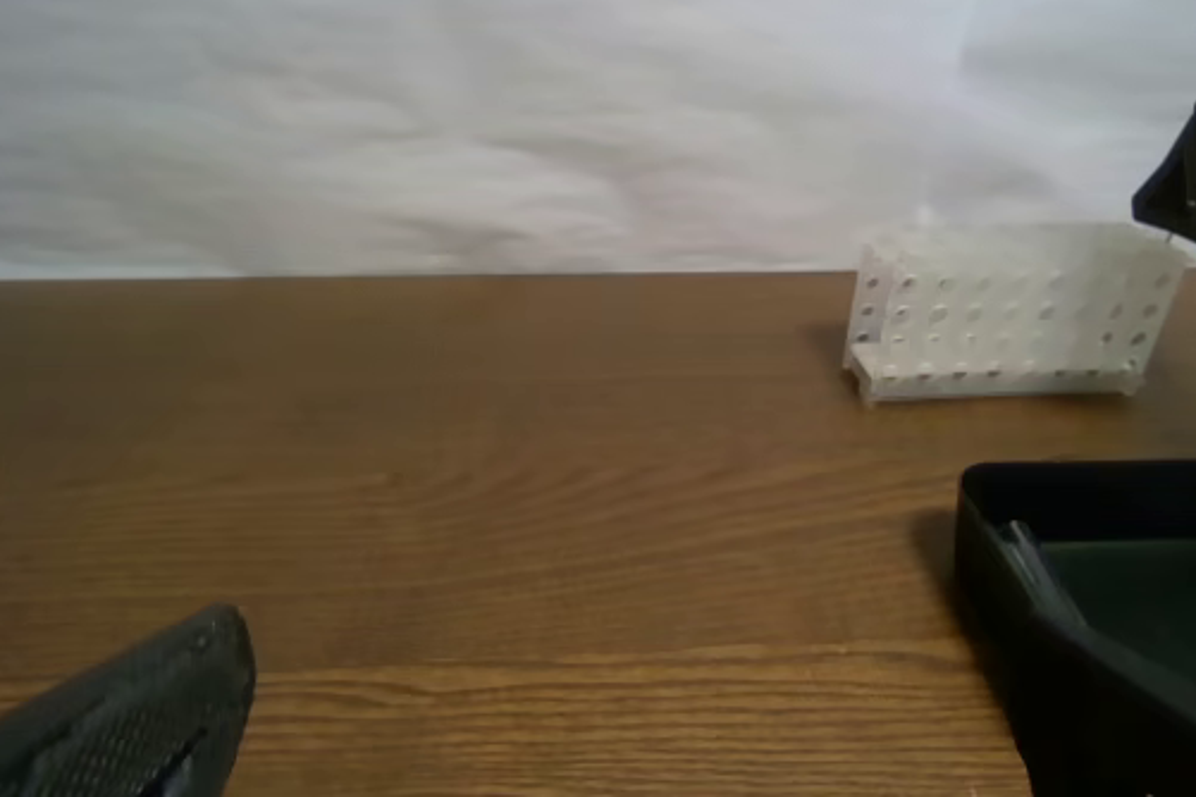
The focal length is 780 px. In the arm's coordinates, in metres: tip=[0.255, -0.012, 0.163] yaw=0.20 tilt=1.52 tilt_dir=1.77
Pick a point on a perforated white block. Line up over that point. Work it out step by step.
Perforated white block: pixel (1003, 309)
Where the gripper would land: below the image
Error right in the image ≈ 0.214 m
Error up in the image ≈ 0.348 m
Image right, in the arm's axes = (cos(yaw), sin(yaw)) = (cos(0.20), sin(0.20)) = (0.980, 0.199)
Image up, in the arm's axes = (-sin(yaw), cos(yaw)) = (-0.199, 0.980)
Move = error right × image right + error up × image up = 0.214 × (0.980, 0.199) + 0.348 × (-0.199, 0.980) = (0.140, 0.384) m
Goal = tip + move = (0.255, -0.012) + (0.140, 0.384) = (0.395, 0.372) m
Distance to move = √(0.140² + 0.384²) = 0.409 m
Already lined up (within 0.02 m)? 0.409 ≥ 0.02, so no
